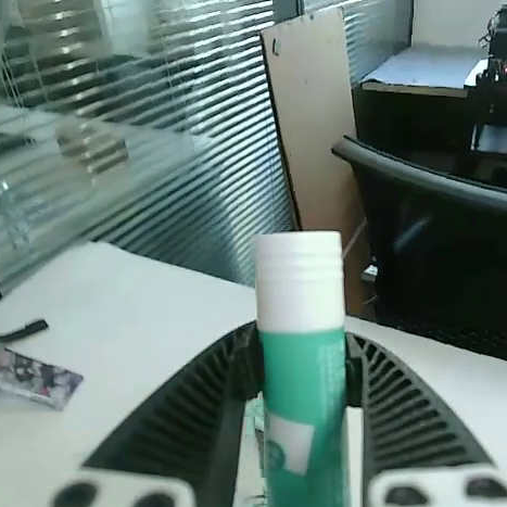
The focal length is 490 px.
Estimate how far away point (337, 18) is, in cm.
124.8
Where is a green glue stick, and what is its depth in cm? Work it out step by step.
Location: (302, 370)
Edges: (264, 378), (345, 375)
Size in the image = sqrt((345 - 264)^2 + (378 - 375)^2) = 81 px
Actual size: about 2.1 cm
Distance = focal length * actual size / size in the image = 490 * 2.1 / 81 = 12.7 cm
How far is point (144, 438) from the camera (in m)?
0.09
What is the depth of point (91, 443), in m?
0.51
